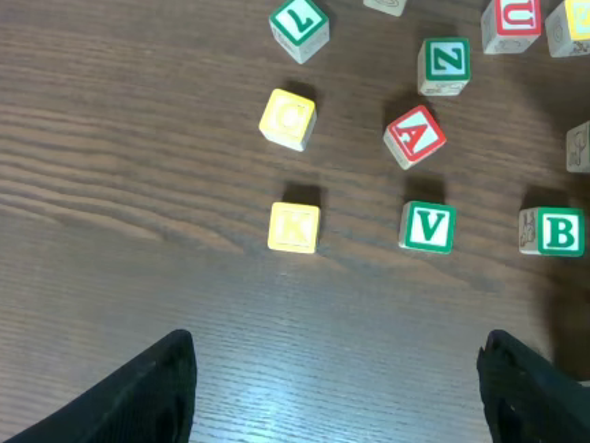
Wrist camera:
> With respect to the gripper's fingertips, which is closer: the red-lettered cube located at 414,133 or the small wooden cube located at 298,21?
The red-lettered cube
> With the yellow cube located at 292,238 as the reference, is the red-lettered cube located at 414,133 to its left or right in the image?
Right
> To bring the yellow cube located at 292,238 over to the small wooden cube located at 298,21, does the robot need to move it down or up in the image?
Up
